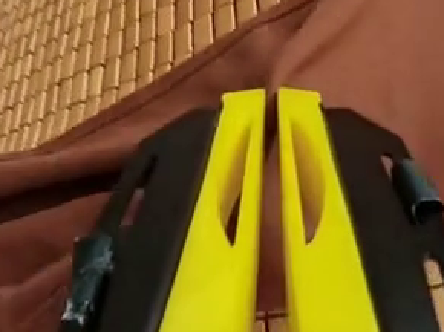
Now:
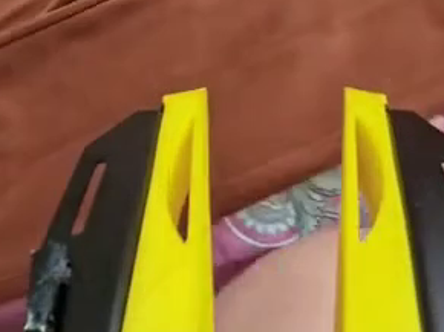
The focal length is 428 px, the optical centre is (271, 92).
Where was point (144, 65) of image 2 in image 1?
hidden
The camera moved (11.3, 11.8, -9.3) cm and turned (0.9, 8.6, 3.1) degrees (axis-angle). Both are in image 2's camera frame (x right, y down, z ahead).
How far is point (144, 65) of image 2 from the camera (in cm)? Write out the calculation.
Match in image 1: hidden, so can't triangulate
Depth ≈ 32.3 cm
